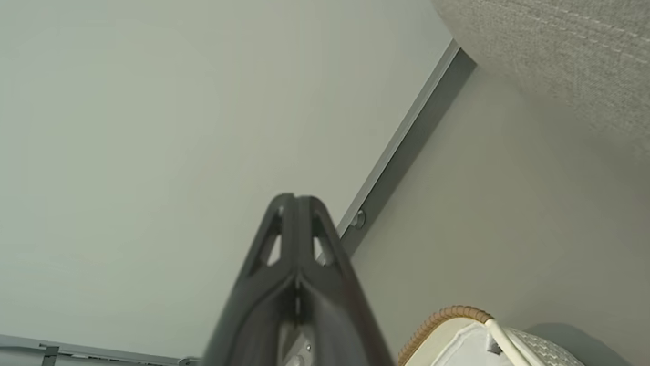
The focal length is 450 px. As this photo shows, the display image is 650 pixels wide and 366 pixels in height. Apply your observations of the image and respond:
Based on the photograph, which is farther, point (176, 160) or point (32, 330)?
point (32, 330)

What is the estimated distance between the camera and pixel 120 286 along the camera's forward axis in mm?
760

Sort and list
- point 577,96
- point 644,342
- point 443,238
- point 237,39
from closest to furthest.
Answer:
1. point 577,96
2. point 644,342
3. point 237,39
4. point 443,238

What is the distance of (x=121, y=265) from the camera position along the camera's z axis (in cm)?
73.7

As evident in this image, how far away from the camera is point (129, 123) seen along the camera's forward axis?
0.61m

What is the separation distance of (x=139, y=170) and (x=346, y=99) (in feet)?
1.09

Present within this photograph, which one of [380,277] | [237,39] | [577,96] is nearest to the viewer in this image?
[577,96]

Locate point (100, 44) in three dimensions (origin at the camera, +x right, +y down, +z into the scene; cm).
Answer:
(-29.0, -18.0, 54.7)

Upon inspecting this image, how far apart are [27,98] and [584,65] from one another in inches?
24.29

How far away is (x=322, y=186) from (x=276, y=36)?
10.56 inches

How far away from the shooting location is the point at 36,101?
0.56 meters

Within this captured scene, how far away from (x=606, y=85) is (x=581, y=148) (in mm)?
380

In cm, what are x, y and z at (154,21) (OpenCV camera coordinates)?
(-22.0, -20.9, 55.2)

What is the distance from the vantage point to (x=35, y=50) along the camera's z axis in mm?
526

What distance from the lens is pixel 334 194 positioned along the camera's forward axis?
30.68 inches

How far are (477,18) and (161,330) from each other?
2.595 ft

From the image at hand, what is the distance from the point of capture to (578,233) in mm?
525

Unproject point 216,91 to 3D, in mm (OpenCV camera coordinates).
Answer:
(-155, -130, 624)

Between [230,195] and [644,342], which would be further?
[230,195]

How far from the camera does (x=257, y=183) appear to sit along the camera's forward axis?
0.72 metres

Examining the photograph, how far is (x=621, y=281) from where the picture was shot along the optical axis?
1.559 ft

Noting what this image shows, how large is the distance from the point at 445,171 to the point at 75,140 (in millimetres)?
563

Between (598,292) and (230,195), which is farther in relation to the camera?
(230,195)
